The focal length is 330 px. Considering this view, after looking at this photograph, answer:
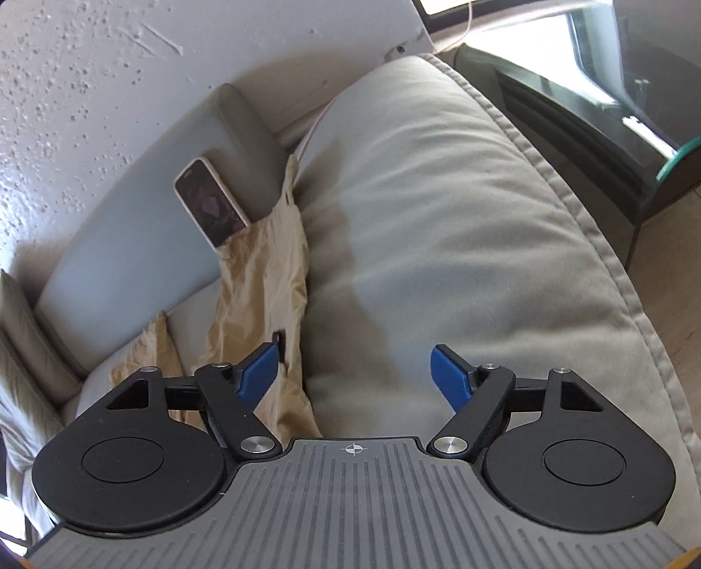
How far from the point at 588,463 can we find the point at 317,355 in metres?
0.232

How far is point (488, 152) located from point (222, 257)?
0.407 meters

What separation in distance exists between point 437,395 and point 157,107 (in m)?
0.651

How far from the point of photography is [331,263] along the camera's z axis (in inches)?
11.18

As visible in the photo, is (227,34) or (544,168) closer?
(544,168)

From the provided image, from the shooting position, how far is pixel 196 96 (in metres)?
0.480

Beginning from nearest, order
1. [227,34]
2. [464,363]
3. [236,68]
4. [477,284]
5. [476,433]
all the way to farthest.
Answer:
[476,433], [464,363], [477,284], [227,34], [236,68]

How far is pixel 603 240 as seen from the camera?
0.186m

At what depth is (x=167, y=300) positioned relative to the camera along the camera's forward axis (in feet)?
1.897

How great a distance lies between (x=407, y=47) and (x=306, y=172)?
334mm

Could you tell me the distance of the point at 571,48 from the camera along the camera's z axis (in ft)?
1.150

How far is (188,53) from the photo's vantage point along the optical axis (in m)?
0.414

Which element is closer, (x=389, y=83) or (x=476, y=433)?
(x=476, y=433)

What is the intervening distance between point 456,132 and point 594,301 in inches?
7.45

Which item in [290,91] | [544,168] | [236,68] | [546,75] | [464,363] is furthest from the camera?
[290,91]

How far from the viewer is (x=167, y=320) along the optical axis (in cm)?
54.9

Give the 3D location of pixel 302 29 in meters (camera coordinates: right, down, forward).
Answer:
(-0.096, -0.423, 0.433)

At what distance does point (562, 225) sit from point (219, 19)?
58.1cm

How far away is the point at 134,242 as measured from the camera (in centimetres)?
52.5

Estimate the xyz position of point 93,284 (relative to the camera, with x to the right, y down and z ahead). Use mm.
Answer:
(-620, 16, 580)

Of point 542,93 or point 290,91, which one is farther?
point 290,91

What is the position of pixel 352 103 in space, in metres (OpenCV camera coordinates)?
(-0.008, -0.236, 0.399)

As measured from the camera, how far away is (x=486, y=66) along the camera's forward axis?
1.537 ft
